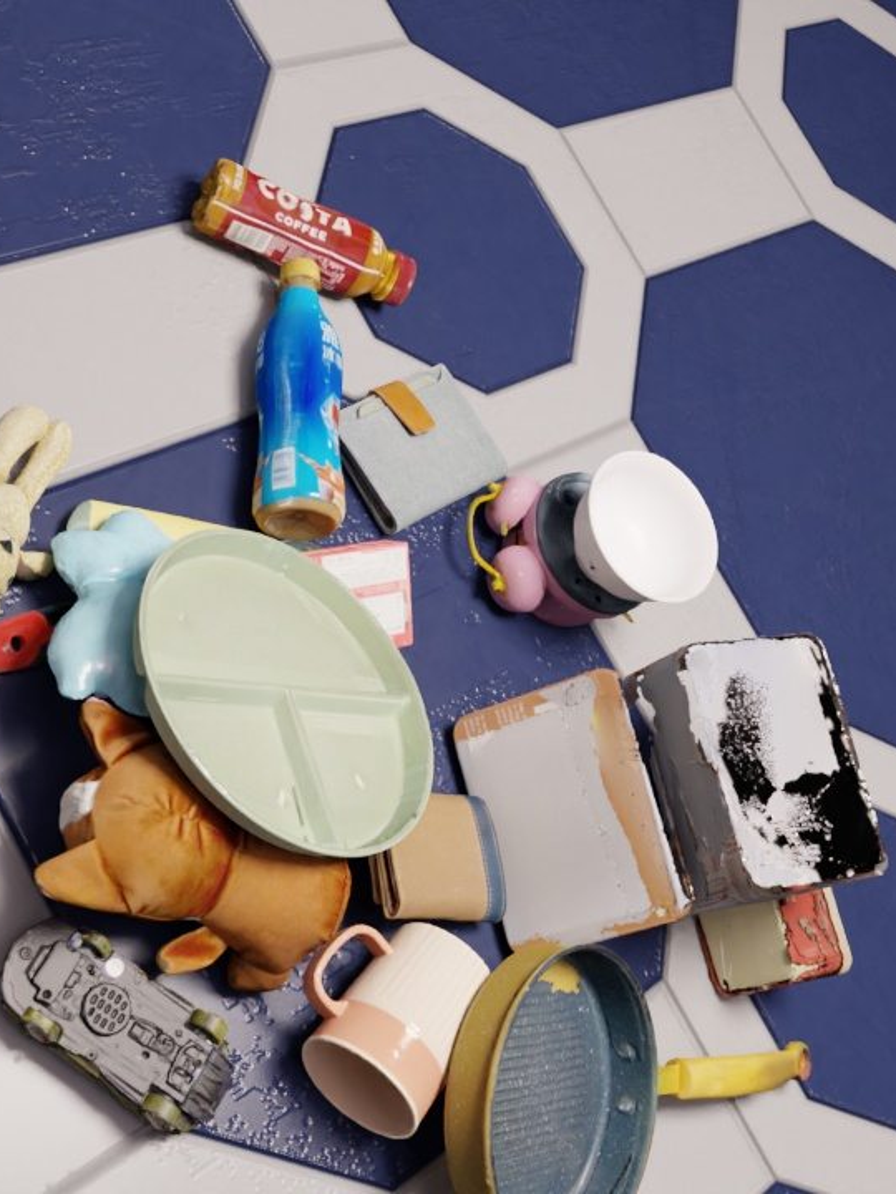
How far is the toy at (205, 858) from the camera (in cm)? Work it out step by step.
Edges: (67, 788), (317, 948)
Physical size ≈ 17.7 cm
Size in the image = √((317 − 67)² + (948 − 788)²) = 297 px
Focal length ≈ 1520 px
Distance from the camera = focal length × physical size / size in the image = 1520 × 17.7 / 297 = 90.6 cm
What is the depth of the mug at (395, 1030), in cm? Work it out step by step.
Edges: (434, 924), (353, 1122)
Physical size ≈ 13.4 cm
Size in the image = √((434 − 353)² + (1122 − 924)²) = 214 px
Distance from the camera = focal length × physical size / size in the image = 1520 × 13.4 / 214 = 95.2 cm
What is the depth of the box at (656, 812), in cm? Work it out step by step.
Edges: (494, 834), (854, 744)
Physical size ≈ 25.4 cm
Size in the image = √((854 − 494)² + (834 − 744)²) = 371 px
Distance from the camera = focal length × physical size / size in the image = 1520 × 25.4 / 371 = 104.1 cm
